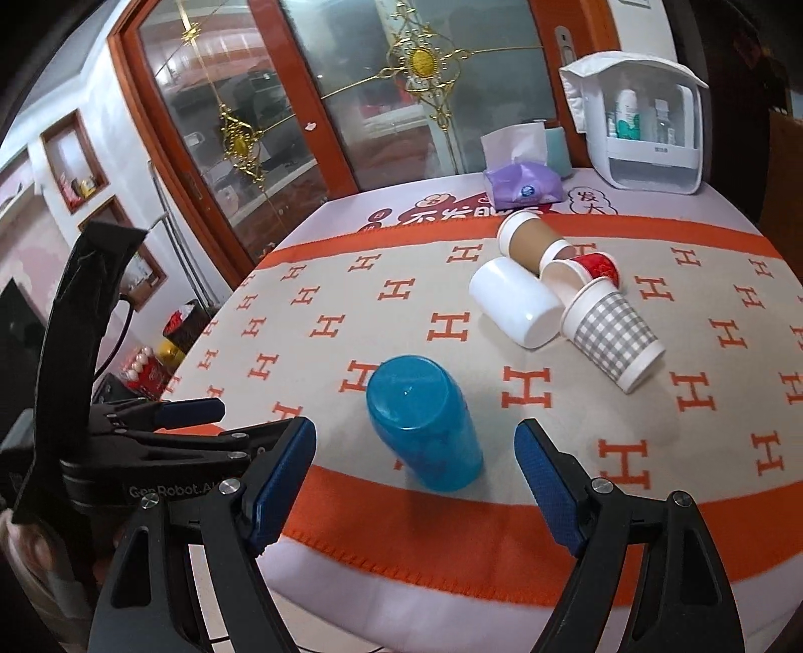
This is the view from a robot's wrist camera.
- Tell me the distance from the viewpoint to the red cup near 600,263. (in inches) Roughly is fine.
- Its depth is about 11 inches.
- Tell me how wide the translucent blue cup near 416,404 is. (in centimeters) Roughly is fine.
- About 5 centimeters across.
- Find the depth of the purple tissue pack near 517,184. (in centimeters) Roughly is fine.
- Estimated at 49 centimeters.
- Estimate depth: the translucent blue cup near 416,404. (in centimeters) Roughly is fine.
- Somewhere near 18 centimeters.
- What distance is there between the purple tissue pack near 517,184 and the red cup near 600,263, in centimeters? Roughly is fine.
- They're about 30 centimeters apart.
